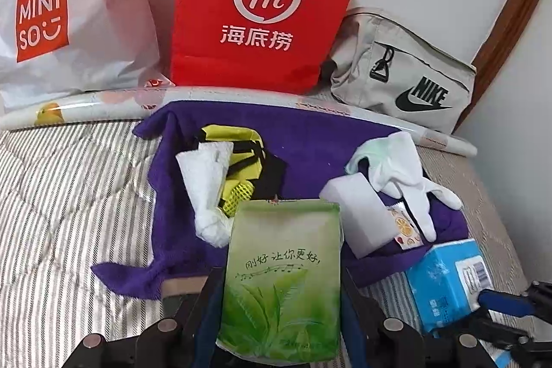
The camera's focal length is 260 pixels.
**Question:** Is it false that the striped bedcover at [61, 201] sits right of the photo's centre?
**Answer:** Yes

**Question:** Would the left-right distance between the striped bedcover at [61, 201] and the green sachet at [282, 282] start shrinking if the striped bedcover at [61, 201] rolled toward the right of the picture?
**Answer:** Yes

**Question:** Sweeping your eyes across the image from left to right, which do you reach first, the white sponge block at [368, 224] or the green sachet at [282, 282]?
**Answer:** The green sachet

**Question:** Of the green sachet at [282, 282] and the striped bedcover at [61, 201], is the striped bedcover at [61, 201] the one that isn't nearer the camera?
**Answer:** Yes

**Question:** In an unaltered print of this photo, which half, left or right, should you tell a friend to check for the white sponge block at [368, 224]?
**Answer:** Right

